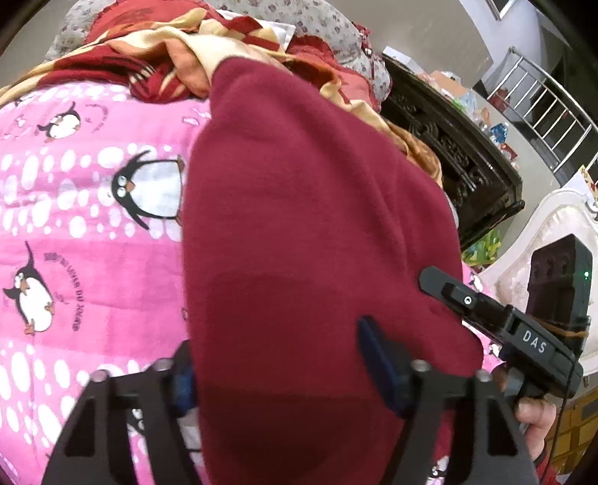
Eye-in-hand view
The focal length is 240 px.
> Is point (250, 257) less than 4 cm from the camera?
nope
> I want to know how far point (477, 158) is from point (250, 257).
107.8 cm
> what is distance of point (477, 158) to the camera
73.3 cm
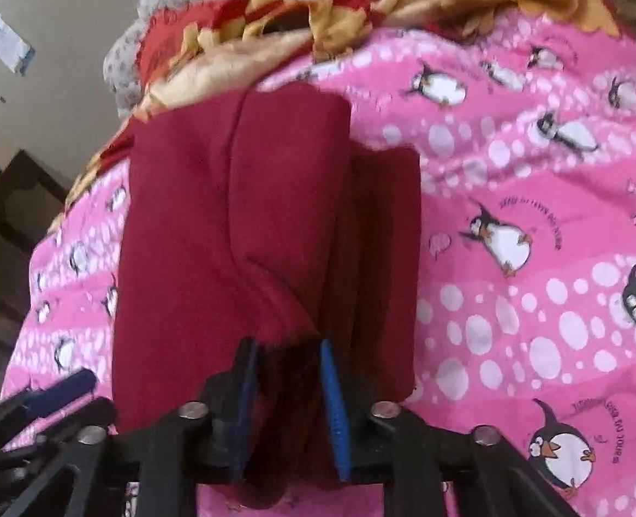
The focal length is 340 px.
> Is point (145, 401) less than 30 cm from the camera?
yep
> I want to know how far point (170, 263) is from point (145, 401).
8.9 cm
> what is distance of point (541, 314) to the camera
16.1 cm
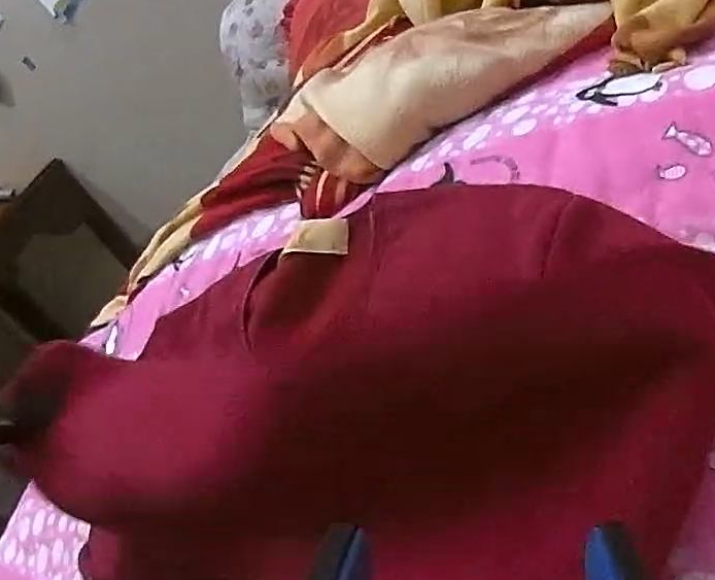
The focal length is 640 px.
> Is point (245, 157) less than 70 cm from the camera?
yep
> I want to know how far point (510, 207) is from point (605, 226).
4.5 cm
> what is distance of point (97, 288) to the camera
217.1 cm
